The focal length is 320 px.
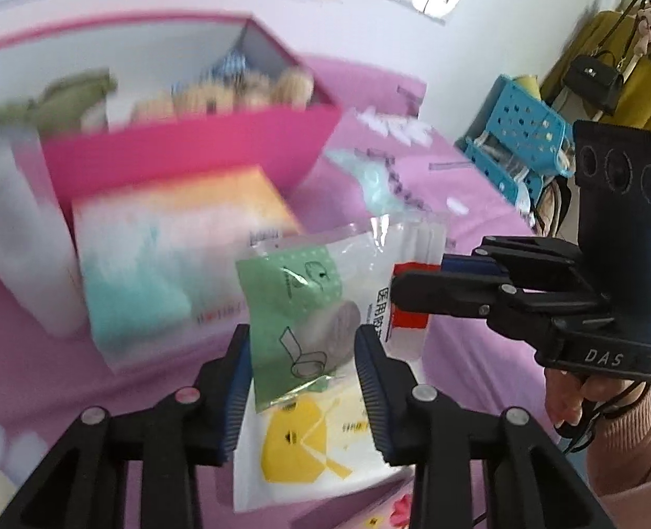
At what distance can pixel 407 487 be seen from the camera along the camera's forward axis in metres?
0.153

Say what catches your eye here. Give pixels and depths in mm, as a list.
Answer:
- tissue pack [169, 248]: 138 mm

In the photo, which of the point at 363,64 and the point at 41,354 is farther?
the point at 363,64

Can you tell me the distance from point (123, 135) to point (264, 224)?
8.9cm

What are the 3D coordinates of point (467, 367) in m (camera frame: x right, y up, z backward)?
(0.118, -0.086, -0.238)

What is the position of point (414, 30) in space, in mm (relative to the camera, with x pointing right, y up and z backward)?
(152, 377, -409)

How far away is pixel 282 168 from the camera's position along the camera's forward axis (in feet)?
0.756

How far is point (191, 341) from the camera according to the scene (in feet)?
0.517

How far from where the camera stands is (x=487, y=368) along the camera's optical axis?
0.246 m

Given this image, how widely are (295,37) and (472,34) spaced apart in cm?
39.2

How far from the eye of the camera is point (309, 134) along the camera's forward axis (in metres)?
0.212

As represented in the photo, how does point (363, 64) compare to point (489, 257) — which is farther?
point (363, 64)

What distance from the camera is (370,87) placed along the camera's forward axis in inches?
17.78

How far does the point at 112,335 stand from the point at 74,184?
3.24 inches

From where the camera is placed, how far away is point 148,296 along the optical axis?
12.4 cm

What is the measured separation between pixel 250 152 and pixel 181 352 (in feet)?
0.422

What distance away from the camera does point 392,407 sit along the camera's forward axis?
7.9 centimetres

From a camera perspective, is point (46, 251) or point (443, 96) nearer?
point (46, 251)
